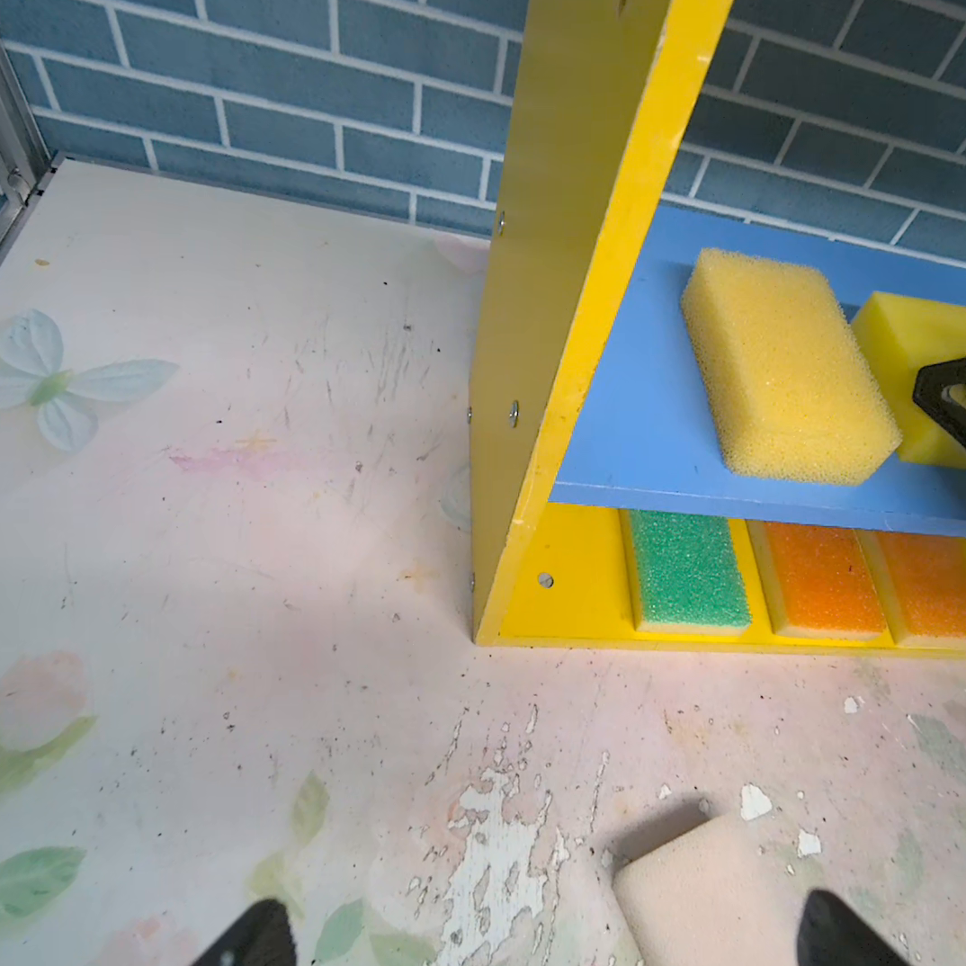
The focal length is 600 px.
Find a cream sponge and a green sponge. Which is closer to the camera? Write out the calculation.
Cream sponge: at (709, 915), depth ≈ 31.3 cm
Green sponge: at (689, 570), depth ≈ 37.4 cm
Depths: 31.3 < 37.4
Closer to the camera: cream sponge
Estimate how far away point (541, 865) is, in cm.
30.7
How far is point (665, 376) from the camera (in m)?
0.282
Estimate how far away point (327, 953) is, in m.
0.271
